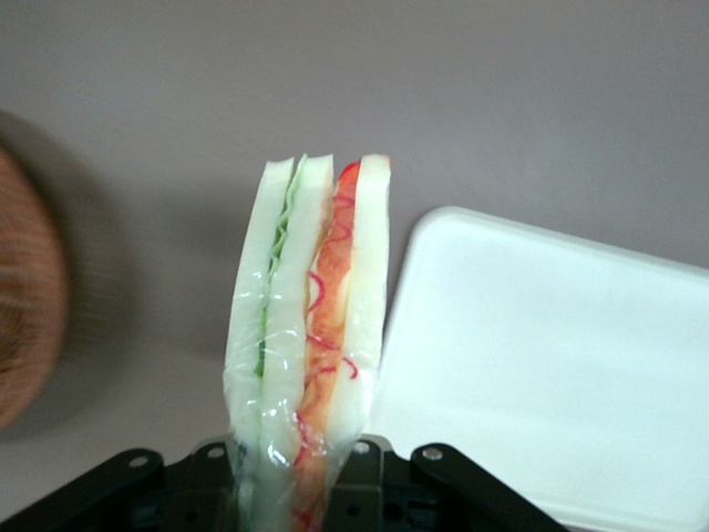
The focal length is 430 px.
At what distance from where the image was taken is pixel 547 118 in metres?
0.356

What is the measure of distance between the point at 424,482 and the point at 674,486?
1.523 feet

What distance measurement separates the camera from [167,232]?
1.189ft

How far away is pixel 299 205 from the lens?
5.39 inches

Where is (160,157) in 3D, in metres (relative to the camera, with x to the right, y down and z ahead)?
(-0.162, -0.093, 0.351)

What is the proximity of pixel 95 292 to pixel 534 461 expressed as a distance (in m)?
0.433

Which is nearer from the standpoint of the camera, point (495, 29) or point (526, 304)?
point (495, 29)

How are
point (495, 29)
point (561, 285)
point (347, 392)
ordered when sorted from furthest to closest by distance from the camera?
point (561, 285) > point (495, 29) > point (347, 392)

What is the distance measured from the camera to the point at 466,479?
10.1 cm

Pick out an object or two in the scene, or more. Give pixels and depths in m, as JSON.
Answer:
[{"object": "tray", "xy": [553, 367], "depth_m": 0.396}, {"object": "basket", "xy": [28, 300], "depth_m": 0.349}, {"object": "sandwich", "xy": [309, 344], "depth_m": 0.115}]

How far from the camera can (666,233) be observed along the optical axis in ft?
1.240

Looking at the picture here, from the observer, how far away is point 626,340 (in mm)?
394

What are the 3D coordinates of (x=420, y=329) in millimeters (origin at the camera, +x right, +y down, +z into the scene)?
(56, 52, 384)

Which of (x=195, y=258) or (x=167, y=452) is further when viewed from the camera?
(x=167, y=452)

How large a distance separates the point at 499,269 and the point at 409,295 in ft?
0.269

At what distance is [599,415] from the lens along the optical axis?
408mm

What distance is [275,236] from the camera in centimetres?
13.2

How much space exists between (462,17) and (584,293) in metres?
0.256
